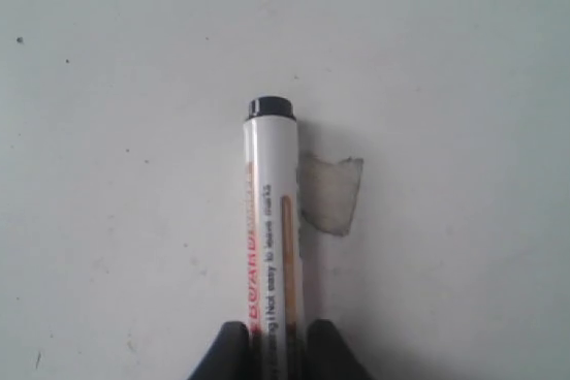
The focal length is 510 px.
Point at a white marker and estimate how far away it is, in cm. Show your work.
Location: (270, 126)
Edges: (247, 296), (301, 295)
Size in the image = sqrt((301 - 247)**2 + (296 - 295)**2) = 54 px
Actual size ~ 1.2 cm
Depth = focal length * actual size / size in the image = 510 * 1.2 / 54 = 11.3 cm
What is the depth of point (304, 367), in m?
0.109
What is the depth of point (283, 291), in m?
0.105
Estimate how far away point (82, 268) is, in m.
0.136
